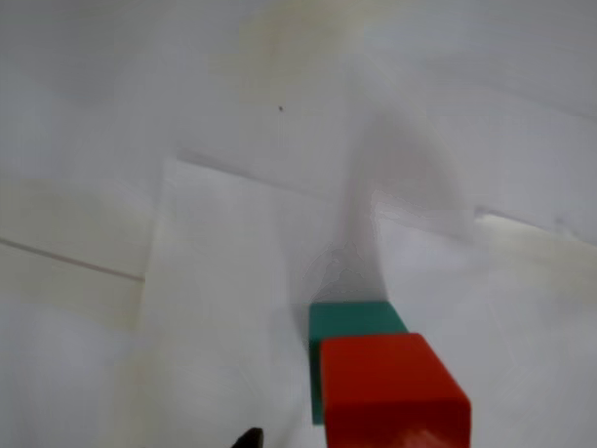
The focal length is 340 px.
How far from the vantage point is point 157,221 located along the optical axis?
0.700 ft

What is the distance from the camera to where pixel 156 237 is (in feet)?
0.700

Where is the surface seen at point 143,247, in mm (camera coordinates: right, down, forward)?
(-101, 15, 213)

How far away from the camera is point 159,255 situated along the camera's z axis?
0.213 meters

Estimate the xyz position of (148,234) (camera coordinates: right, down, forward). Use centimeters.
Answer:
(-9.7, 0.7, 21.3)

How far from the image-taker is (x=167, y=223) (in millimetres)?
213

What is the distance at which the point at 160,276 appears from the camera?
8.39 inches

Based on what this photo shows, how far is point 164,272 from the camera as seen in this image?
0.699 feet

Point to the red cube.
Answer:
[395, 395]

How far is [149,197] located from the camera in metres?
0.213

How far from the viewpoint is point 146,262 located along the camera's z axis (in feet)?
0.700
